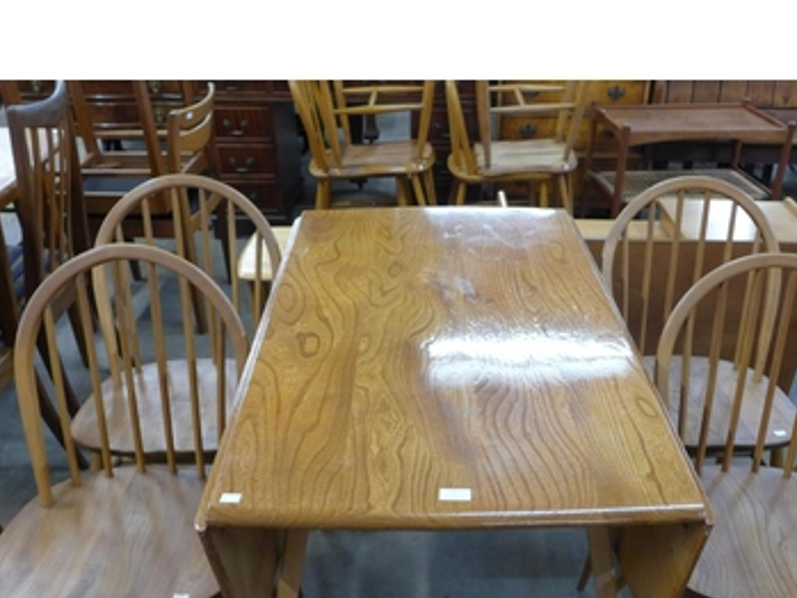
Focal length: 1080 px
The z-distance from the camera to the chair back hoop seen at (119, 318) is 7.1 feet.
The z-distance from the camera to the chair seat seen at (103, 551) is 6.4 feet.
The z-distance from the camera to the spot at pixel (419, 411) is 5.9 feet.
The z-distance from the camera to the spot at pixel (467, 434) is 5.7 feet.
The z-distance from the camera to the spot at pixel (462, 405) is 6.0 feet.
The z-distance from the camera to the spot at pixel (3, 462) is 9.6 feet.
